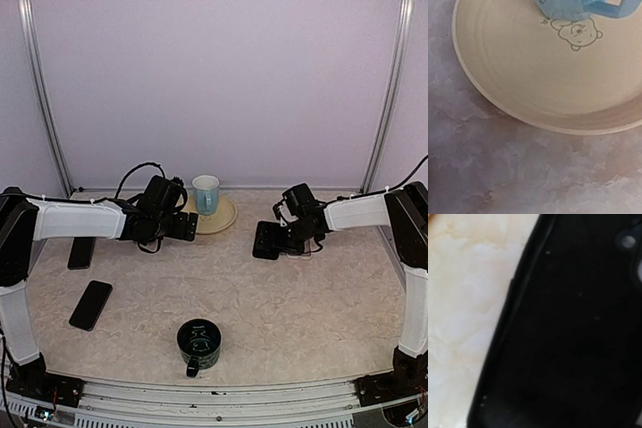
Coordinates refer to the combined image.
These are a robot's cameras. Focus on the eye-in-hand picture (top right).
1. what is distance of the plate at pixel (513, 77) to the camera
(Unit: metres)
0.235 metres
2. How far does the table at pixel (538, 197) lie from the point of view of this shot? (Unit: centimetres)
20.7 centimetres
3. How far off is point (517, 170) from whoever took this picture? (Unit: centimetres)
21.4 centimetres
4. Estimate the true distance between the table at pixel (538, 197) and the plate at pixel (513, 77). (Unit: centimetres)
9.0 centimetres
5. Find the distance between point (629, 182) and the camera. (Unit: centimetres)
20.7 centimetres
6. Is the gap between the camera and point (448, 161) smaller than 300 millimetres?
Yes
